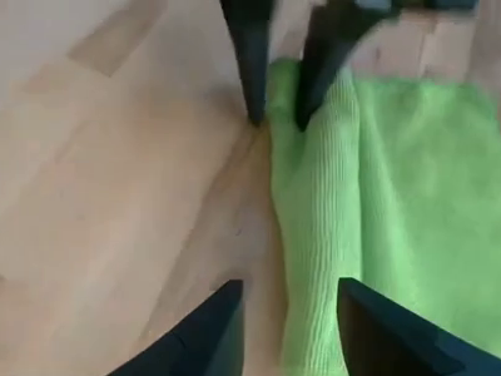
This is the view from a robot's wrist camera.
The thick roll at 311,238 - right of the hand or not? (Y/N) Y.
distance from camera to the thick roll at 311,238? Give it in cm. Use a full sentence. From where the picture was taken, the thick roll at 311,238 is about 20.4 centimetres away.
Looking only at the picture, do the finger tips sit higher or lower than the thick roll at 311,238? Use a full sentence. In the picture, the finger tips appear lower than the thick roll at 311,238.
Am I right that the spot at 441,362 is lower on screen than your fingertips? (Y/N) Y.
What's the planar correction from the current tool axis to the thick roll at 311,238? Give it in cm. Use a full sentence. Aligning the claw with the thick roll at 311,238 in the end effector's frame takes 1.8 centimetres to the right and 2.2 centimetres down.
